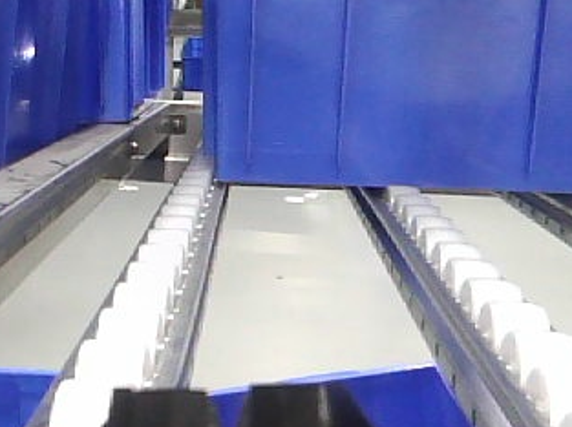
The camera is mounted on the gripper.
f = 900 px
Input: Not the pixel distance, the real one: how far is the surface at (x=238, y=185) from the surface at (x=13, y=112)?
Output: 20.5 centimetres
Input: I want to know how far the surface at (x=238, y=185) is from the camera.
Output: 71.2 centimetres
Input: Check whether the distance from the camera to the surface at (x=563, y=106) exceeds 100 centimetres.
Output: nope
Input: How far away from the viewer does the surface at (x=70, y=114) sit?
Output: 78.4 centimetres
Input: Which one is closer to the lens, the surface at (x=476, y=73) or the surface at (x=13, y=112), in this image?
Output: the surface at (x=13, y=112)
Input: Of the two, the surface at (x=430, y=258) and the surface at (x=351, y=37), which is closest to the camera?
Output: the surface at (x=430, y=258)
